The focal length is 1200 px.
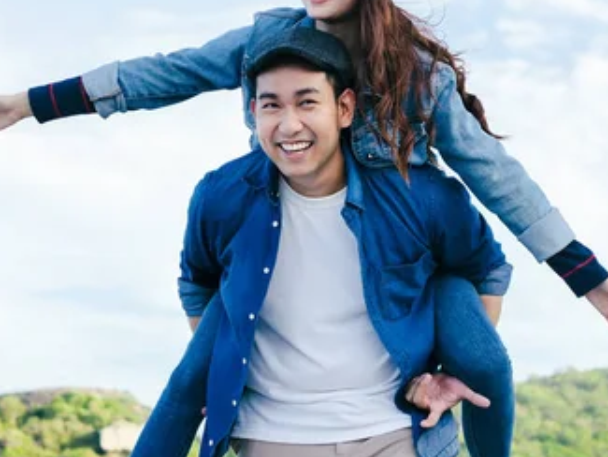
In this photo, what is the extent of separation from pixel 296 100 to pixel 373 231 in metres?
0.41

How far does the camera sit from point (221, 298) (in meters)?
3.32

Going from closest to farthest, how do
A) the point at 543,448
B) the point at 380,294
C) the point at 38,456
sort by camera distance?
1. the point at 380,294
2. the point at 38,456
3. the point at 543,448

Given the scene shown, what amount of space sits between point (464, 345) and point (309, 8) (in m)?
1.06

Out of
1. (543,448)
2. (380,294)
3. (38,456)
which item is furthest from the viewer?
(543,448)

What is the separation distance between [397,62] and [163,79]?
785 mm

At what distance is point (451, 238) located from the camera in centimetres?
331

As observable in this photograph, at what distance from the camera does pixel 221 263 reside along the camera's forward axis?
3.41 meters

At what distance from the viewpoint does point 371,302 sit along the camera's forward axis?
3178 mm

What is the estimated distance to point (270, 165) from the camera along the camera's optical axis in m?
3.30

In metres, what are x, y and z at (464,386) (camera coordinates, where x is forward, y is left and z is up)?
(3.28, -0.43, -0.43)

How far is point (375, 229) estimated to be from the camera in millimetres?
3219

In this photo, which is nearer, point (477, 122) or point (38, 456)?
point (477, 122)

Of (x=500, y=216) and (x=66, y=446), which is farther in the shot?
(x=66, y=446)

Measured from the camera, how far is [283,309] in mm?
3253

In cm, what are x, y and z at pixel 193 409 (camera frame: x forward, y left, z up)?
(338, 31, -50)

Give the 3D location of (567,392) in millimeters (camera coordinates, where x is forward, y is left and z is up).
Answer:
(13133, -2841, -1758)

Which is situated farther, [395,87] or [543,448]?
[543,448]

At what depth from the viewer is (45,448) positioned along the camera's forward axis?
30.4 feet

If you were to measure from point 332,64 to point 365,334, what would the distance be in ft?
2.39

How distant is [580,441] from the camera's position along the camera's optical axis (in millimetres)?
12044

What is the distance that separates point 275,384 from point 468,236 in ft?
2.19

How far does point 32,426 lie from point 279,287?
6.75 m
